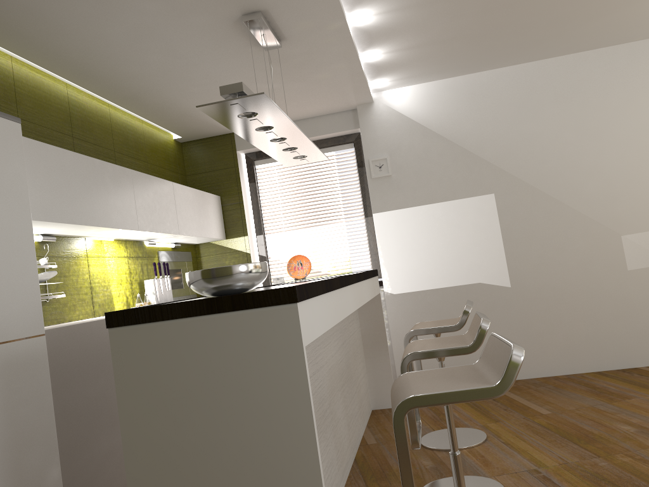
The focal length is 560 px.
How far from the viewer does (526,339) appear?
4.92 meters

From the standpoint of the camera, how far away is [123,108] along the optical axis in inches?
174

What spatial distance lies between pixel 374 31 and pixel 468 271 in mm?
2266

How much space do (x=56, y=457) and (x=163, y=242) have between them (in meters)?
2.60

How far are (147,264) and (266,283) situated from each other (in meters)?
1.36

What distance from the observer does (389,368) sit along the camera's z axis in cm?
459

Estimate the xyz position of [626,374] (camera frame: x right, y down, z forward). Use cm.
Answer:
(246, 107, 458)

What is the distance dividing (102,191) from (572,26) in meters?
3.61

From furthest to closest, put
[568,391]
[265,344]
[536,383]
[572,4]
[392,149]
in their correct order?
[392,149] → [536,383] → [568,391] → [572,4] → [265,344]

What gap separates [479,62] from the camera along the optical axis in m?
4.79

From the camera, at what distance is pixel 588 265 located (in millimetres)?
4844

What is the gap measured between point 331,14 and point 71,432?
105 inches

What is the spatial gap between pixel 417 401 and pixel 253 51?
272 centimetres

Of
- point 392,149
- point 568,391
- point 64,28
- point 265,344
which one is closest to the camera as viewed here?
point 265,344

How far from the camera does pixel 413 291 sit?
16.8 ft

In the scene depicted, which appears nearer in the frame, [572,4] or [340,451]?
[340,451]

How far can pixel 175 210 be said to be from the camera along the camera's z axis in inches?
177

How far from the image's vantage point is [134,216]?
3.83m

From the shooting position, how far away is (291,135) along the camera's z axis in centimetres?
329

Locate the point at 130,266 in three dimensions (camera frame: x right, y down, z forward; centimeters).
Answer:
(-149, 17, 434)

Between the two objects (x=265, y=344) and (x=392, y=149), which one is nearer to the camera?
(x=265, y=344)

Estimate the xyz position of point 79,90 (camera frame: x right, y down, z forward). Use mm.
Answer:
(-1746, -1091, 4006)

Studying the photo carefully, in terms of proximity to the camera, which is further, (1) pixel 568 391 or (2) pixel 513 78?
(2) pixel 513 78
